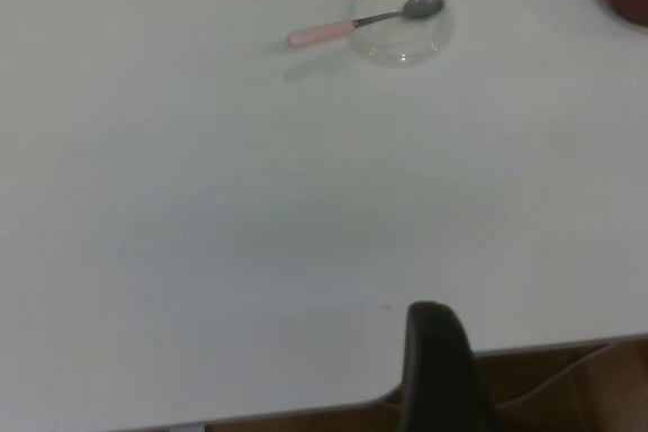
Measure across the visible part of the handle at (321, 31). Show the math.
Real size ≈ 5.7 cm
Edge pixels: (287, 42), (353, 23)
Size in the image = √((353 - 287)² + (42 - 23)²) = 69 px
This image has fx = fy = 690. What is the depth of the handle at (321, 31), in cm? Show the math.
Distance = focal length · real size / size in the image = 690 · 5.7 / 69 = 57.0 cm
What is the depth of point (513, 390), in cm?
109.5
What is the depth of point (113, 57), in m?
0.571
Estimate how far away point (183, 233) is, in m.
0.503
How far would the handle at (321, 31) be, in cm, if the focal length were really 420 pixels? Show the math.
Distance = focal length · real size / size in the image = 420 · 5.7 / 69 = 34.7 cm
